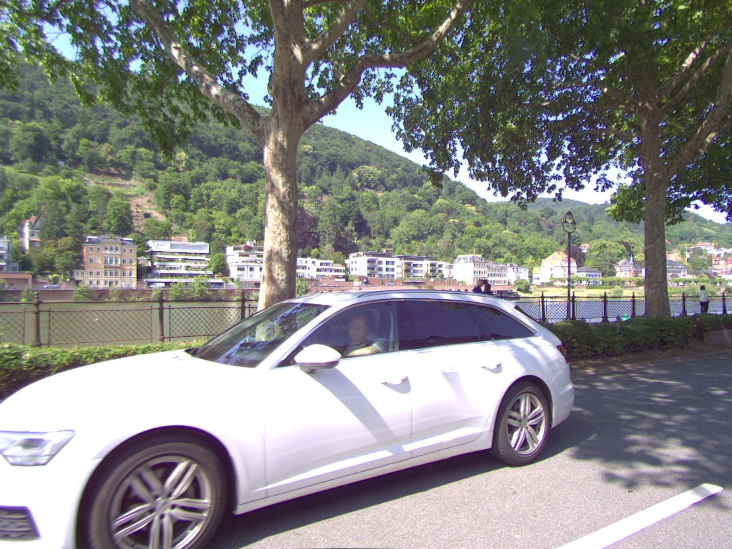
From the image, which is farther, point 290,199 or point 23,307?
point 23,307

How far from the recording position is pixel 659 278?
15.5 m

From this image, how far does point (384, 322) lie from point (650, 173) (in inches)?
630

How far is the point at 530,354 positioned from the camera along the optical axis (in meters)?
3.98

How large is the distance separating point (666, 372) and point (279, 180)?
7775mm

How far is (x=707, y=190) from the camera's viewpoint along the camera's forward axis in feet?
90.7

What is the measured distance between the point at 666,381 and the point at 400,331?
592 cm

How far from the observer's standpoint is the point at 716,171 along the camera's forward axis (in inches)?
979

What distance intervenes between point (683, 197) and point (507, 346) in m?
28.0

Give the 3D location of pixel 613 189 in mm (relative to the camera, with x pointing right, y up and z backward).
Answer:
(15023, 4969, -28091)

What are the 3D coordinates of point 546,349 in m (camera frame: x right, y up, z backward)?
(1.63, -0.65, -4.15)

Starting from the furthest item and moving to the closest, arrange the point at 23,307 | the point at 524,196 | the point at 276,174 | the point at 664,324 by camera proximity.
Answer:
the point at 524,196 → the point at 664,324 → the point at 23,307 → the point at 276,174

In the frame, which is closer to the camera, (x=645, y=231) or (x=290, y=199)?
(x=290, y=199)

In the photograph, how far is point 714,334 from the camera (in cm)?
1285

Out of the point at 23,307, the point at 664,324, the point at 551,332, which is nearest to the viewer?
the point at 551,332

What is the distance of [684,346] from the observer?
1143cm

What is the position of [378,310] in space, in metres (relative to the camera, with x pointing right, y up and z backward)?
(0.09, -0.26, -3.38)

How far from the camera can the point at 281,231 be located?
8.08 metres

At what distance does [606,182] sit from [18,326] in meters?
24.9

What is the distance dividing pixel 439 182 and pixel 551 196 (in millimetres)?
5431

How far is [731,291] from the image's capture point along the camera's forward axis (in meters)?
29.4

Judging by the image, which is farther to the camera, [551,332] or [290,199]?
[290,199]

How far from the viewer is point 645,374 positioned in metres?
8.16
